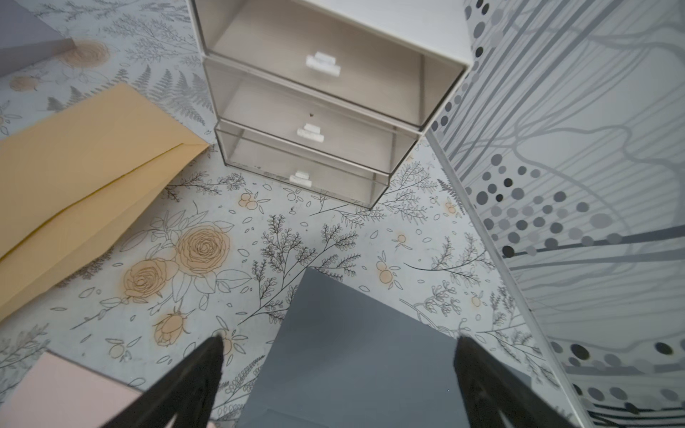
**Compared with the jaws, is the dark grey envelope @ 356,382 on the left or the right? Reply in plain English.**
Right for the dark grey envelope @ 356,382.

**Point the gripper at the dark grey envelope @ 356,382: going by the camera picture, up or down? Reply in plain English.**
The gripper should go down.

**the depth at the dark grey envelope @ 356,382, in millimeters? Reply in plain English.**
It's about 177 mm away.

